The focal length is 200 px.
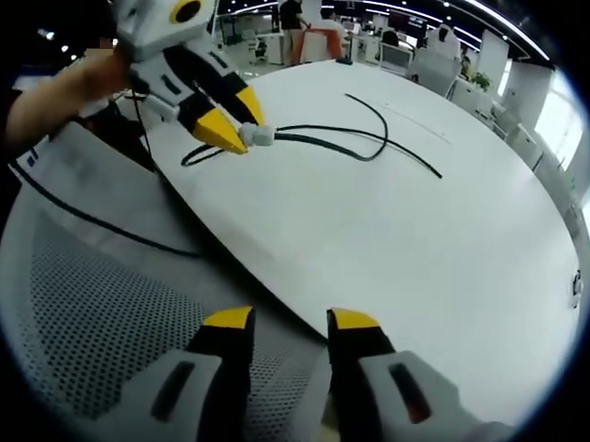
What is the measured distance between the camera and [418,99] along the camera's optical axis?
0.569m

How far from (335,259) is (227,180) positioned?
212 mm

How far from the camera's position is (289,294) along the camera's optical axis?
0.693 ft

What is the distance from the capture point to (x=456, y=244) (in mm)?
236

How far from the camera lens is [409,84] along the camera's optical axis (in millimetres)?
700

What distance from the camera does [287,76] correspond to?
0.632 meters

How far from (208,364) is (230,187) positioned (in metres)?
0.280

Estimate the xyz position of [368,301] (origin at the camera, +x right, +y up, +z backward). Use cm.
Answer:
(8.4, -9.2, -20.4)

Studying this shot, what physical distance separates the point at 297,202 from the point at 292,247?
0.071 meters

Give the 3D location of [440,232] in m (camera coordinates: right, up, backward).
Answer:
(0.228, -0.018, -0.249)

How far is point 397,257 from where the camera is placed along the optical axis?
23.2cm

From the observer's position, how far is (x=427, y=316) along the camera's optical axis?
0.186 metres

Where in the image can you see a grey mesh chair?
(105, 315)

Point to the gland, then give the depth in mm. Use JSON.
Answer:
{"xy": [258, 136], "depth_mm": 151}

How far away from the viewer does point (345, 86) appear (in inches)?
22.20

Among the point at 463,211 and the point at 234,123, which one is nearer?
the point at 463,211

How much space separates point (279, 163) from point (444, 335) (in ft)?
1.201

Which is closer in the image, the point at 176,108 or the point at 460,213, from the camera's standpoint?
the point at 176,108

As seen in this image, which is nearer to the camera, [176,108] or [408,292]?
[176,108]
